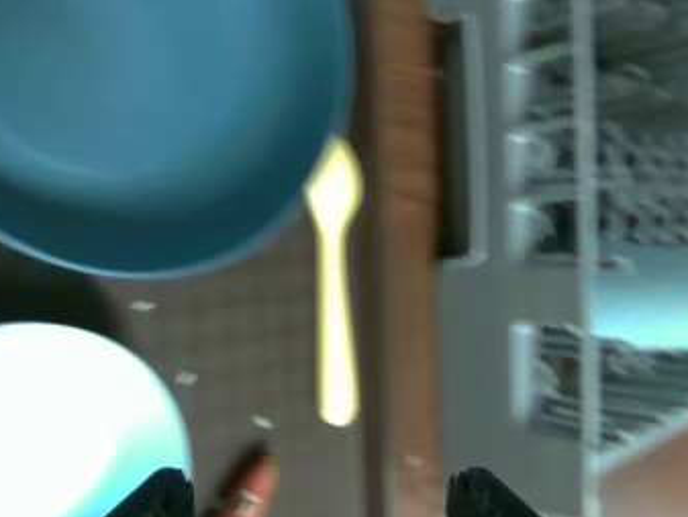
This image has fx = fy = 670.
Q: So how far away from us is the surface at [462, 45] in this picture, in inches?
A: 15.9 in
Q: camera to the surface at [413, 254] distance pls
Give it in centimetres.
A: 41.4 cm
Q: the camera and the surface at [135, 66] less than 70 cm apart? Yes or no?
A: yes
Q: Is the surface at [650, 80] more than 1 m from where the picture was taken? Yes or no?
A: no
